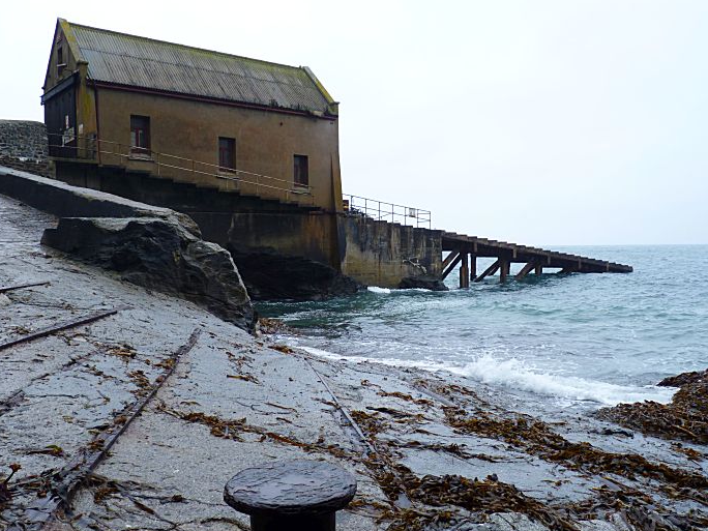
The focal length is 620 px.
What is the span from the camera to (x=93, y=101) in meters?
22.1

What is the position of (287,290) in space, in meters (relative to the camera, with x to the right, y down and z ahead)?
(-2.68, 1.00, 25.05)

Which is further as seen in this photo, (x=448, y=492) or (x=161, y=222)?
(x=161, y=222)

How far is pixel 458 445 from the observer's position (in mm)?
4638

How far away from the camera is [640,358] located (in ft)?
45.2

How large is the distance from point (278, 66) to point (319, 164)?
5.47m

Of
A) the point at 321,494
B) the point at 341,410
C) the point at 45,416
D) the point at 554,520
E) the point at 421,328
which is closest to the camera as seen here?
the point at 321,494

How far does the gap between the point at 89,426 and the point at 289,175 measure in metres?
22.9

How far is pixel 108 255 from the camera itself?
9.27 m

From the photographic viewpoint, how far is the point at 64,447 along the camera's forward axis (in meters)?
3.32

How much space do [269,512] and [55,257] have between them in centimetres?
853

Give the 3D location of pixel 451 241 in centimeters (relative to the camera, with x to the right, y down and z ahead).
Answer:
(530, -128, 3334)

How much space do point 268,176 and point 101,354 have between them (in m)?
20.6

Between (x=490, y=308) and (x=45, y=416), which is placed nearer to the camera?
(x=45, y=416)

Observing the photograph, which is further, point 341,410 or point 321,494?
point 341,410

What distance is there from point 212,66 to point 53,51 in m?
6.20

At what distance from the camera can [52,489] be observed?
2.78 meters

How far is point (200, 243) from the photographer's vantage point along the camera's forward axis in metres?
10.3

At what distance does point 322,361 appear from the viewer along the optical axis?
26.5 feet

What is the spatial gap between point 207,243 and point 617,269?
39542 mm

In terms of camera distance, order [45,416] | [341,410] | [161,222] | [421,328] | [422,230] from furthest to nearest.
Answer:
1. [422,230]
2. [421,328]
3. [161,222]
4. [341,410]
5. [45,416]

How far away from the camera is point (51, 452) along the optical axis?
3216 mm

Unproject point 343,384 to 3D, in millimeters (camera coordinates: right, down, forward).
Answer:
(-113, 1263, 6566)
